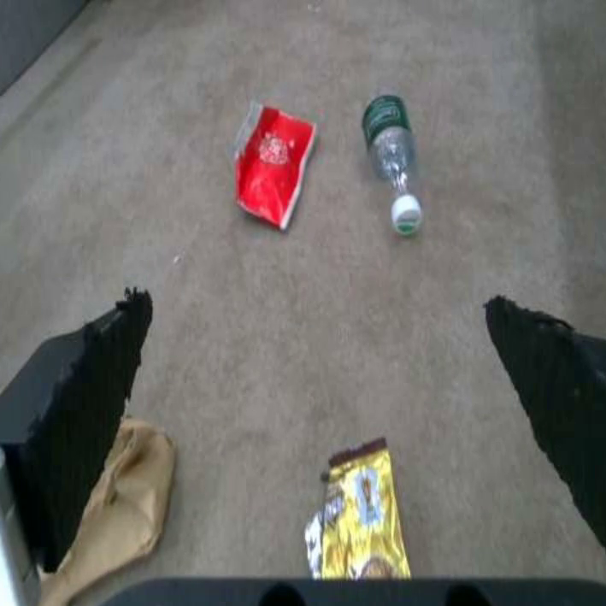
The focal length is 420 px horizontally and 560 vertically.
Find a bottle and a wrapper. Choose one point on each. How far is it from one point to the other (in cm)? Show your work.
Bottle: pixel (392, 154), depth ≈ 49.7 cm
Wrapper: pixel (361, 520), depth ≈ 31.7 cm
Offset across the image ≈ 26.9 cm
Depth offset = 49.7 − 31.7 = 18.0 cm
Distance = √(offset across the image² + depth offset²) = √(26.9² + 18.0²) = 32.4 cm
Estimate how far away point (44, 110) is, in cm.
87.4
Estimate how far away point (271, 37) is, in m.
0.86
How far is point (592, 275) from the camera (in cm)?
41.3
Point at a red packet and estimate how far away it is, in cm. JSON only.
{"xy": [273, 162], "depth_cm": 55.5}
